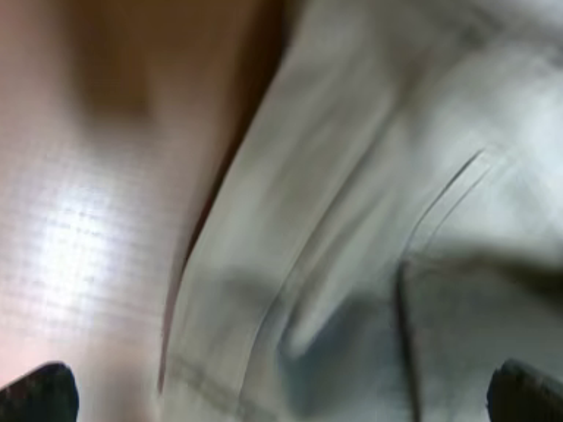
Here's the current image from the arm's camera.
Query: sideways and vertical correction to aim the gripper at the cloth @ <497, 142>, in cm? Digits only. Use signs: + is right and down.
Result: 8.8, -1.4
